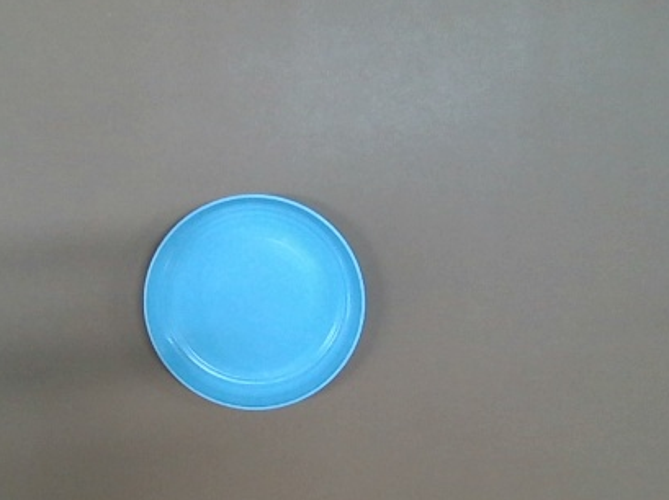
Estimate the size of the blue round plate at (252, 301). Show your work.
Real span ≈ 19.9 cm
Opposite edges: (143, 302), (365, 302)
Apparent span = 365 - 143 = 222 px
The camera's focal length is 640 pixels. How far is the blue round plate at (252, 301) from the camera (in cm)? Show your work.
Depth = focal length * real span / apparent span = 640 * 19.9 / 222 = 57.4 cm
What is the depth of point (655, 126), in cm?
54.0
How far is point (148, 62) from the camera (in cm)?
54.2
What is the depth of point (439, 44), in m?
0.532
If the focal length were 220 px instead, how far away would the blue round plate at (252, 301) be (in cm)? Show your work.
Depth = focal length * real span / apparent span = 220 * 19.9 / 222 = 19.7 cm
